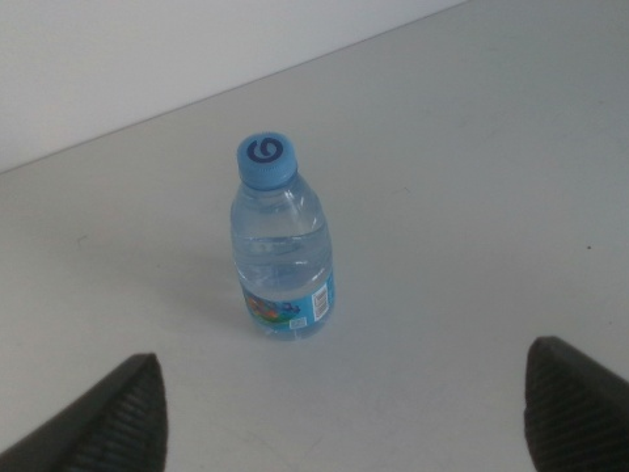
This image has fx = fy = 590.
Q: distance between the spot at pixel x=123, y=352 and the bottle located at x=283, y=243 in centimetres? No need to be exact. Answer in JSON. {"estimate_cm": 17}
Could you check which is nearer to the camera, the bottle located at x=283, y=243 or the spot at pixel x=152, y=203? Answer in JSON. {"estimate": "bottle located at x=283, y=243"}
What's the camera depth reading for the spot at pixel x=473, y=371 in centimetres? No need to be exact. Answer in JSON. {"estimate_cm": 41}
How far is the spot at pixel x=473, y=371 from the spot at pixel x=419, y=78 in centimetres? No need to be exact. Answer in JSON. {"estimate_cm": 34}
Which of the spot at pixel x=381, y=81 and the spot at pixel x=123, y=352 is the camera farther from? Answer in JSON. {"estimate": "spot at pixel x=381, y=81"}
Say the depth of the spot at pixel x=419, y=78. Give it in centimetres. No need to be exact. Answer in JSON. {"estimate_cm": 63}
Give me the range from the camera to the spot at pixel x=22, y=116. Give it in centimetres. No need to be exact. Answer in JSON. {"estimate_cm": 55}
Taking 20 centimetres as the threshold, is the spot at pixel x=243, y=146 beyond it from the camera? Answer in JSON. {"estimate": true}
